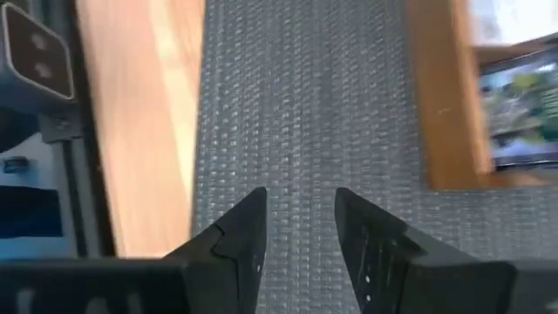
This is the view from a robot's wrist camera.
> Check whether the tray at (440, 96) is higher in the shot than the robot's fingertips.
Yes.
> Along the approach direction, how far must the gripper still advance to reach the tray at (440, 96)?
9.1cm.
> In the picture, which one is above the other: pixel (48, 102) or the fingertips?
Pixel (48, 102).
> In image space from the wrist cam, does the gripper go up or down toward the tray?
Up.
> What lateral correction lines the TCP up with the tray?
9.5cm right.
